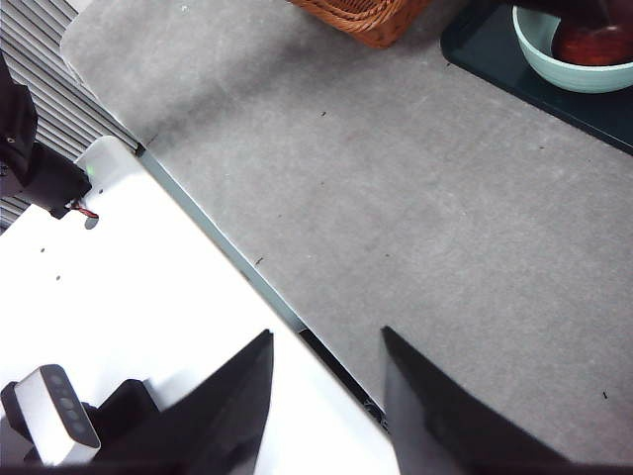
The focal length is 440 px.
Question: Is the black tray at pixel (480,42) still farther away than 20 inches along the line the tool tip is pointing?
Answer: no

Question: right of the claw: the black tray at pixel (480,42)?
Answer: yes

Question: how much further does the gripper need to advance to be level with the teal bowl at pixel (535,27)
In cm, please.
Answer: About 28.5 centimeters.

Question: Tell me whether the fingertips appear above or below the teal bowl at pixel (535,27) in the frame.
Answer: The fingertips appear below the teal bowl at pixel (535,27) in the frame.

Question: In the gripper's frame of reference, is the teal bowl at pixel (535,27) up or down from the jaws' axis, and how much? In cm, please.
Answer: Go 9.8 centimeters up.

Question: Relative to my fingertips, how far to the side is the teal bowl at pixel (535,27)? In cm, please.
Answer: Approximately 16.7 centimeters to the right.

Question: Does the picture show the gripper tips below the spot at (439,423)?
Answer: No.

